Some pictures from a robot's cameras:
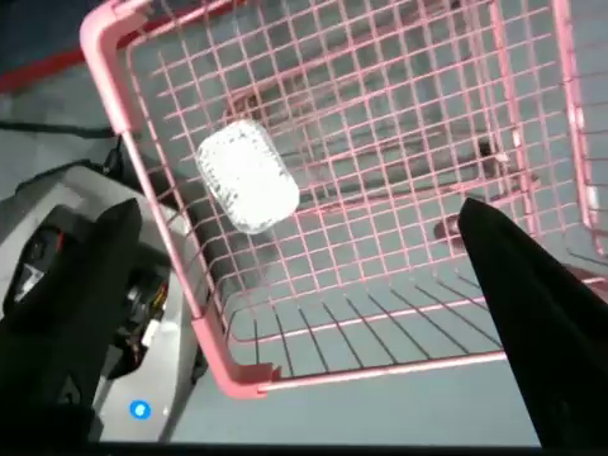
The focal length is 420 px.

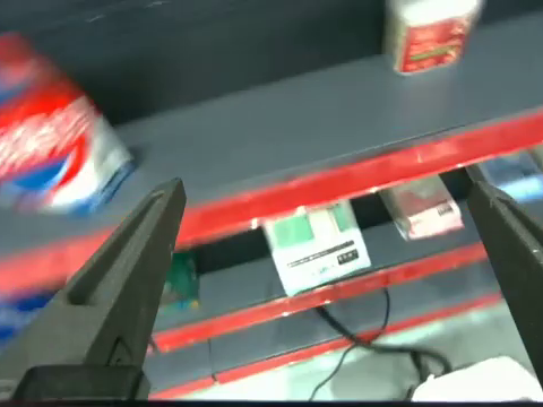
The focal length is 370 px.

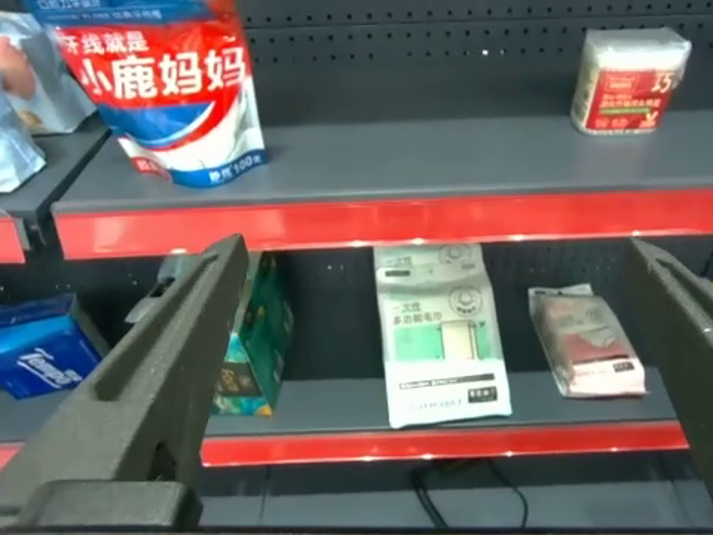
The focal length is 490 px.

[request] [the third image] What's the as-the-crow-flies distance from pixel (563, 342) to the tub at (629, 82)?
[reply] I get 43.0 centimetres.
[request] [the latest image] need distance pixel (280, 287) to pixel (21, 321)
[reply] Just about 41.4 centimetres.
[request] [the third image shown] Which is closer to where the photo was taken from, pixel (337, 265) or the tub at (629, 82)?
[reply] Should be the tub at (629, 82).
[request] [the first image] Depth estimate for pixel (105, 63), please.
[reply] The depth is 29.0 centimetres.
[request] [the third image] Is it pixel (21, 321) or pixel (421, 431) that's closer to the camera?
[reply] Pixel (421, 431) sits closer.
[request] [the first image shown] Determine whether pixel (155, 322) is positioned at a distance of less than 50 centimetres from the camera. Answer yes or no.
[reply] no
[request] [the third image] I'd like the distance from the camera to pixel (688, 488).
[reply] The camera is 96.3 centimetres from pixel (688, 488).
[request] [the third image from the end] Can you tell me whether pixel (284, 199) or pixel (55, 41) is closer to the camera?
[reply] Pixel (284, 199) sits closer.
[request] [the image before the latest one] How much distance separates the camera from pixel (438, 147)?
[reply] 37.1 centimetres from the camera.
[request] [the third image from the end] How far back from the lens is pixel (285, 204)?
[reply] It's roughly 35.6 centimetres from the lens.
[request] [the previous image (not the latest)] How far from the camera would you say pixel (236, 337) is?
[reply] Somewhere near 108.3 centimetres.
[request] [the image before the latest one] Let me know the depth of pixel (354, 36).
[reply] Approximately 46.9 centimetres.
